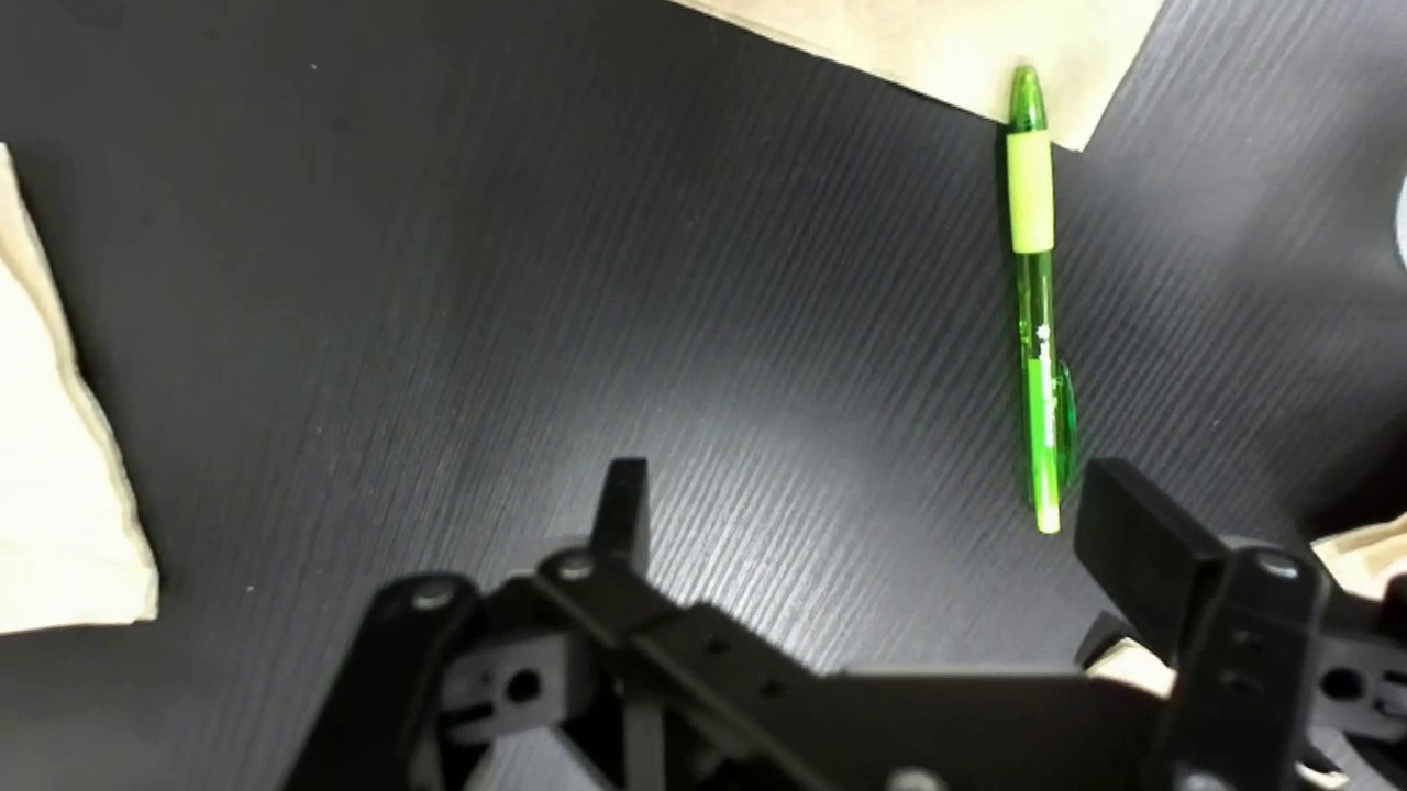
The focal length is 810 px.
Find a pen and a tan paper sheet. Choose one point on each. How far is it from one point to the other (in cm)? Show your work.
Pen: at (1028, 138), depth ≈ 21.5 cm
Tan paper sheet: at (945, 47), depth ≈ 21.2 cm
Gap across the image ≈ 3.2 cm
Depth gap = 21.5 − 21.2 = 0.3 cm
Straight-line distance = √(gap across the image² + depth gap²) = √(3.2² + 0.3²) = 3.2 cm
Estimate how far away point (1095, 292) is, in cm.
23.4
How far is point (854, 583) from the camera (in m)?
0.273
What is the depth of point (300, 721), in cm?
31.5
